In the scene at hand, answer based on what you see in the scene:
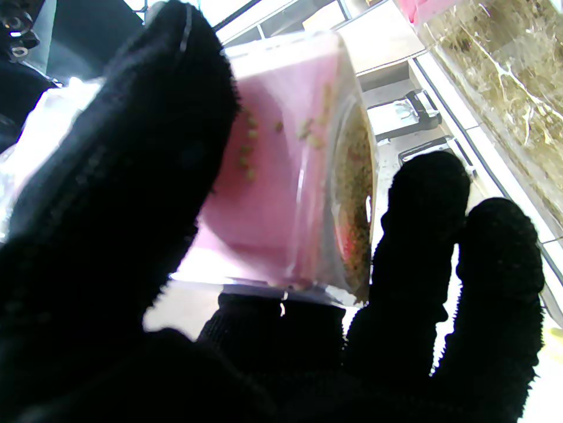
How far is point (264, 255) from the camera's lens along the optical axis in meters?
0.080

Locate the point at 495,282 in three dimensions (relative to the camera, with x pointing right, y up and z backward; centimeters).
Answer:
(6.3, -2.1, -9.4)

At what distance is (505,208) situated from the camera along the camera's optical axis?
3.84 inches

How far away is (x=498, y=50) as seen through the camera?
362mm

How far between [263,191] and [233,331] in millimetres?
62

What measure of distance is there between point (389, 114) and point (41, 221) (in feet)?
2.304

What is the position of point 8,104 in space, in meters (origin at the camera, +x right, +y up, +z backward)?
(-0.169, 0.066, -0.197)

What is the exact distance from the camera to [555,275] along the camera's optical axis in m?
0.441

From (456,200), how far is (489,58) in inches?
15.99

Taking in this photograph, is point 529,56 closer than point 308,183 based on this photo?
No

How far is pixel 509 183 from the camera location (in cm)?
51.8

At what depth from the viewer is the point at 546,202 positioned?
419 millimetres

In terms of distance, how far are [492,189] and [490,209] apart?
1.765ft

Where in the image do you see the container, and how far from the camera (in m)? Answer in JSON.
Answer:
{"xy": [278, 177], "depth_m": 0.079}

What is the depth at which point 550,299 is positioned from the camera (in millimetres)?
428

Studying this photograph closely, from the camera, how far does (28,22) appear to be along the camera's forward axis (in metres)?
0.181

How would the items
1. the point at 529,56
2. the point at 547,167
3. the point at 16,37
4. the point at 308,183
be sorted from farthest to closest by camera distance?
the point at 547,167, the point at 529,56, the point at 16,37, the point at 308,183

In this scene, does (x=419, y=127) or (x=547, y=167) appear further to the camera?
(x=419, y=127)
